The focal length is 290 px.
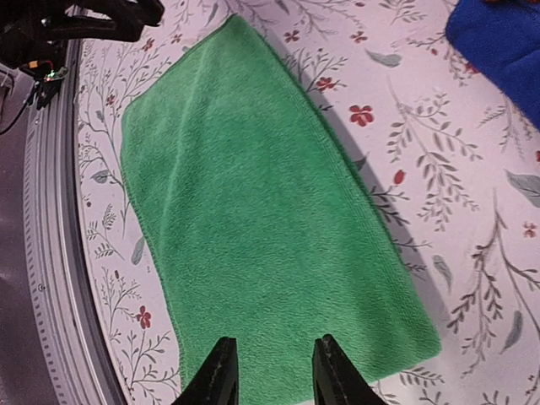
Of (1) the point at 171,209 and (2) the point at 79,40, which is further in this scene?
(2) the point at 79,40

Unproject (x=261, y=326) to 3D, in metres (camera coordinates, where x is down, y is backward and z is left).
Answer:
(0.074, -0.157, 0.006)

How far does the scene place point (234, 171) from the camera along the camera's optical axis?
0.184 meters

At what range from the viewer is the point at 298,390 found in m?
0.140

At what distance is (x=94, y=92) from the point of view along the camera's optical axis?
0.301 m

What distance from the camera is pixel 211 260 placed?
7.01 inches

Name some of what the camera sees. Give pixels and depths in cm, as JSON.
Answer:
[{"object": "green towel", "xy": [261, 211], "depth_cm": 17.2}]

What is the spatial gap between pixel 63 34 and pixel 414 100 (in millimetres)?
222

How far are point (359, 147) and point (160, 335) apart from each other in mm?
203

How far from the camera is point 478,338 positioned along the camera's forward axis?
125mm

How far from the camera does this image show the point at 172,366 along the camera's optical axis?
192 mm

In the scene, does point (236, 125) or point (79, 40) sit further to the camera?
point (79, 40)

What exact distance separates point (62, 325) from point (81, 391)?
81 mm

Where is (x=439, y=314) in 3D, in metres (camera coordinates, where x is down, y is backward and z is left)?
(0.066, -0.138, -0.097)

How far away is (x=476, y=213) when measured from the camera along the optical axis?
140 mm

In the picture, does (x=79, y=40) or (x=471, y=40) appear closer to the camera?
(x=471, y=40)

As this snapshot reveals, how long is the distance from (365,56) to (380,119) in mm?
52

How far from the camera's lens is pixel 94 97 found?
298 mm
